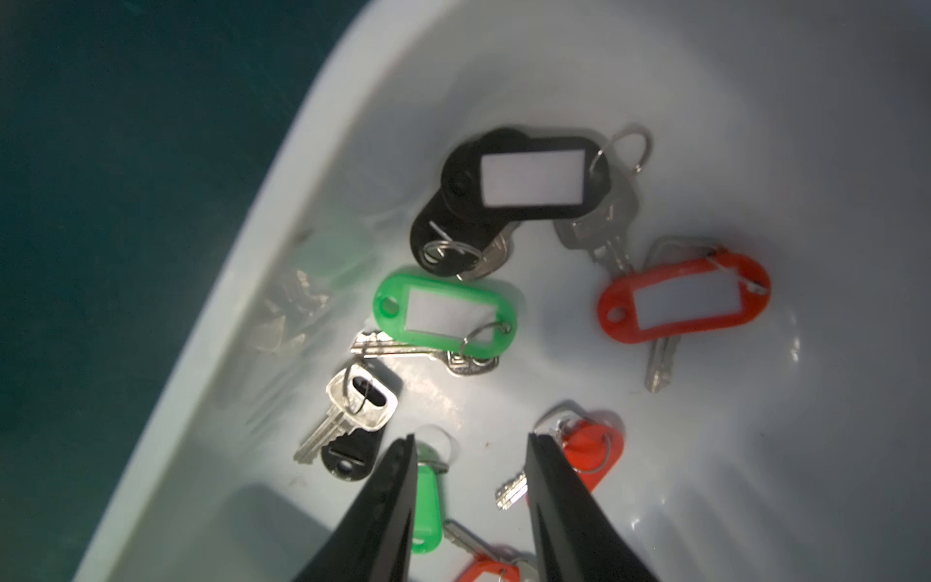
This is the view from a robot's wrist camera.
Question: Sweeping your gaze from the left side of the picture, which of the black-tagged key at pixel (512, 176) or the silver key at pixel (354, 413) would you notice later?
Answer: the black-tagged key

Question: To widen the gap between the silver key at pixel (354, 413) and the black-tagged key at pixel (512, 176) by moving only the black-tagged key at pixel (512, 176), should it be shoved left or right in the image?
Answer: right

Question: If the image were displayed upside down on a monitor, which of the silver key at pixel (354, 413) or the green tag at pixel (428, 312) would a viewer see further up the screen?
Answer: the silver key

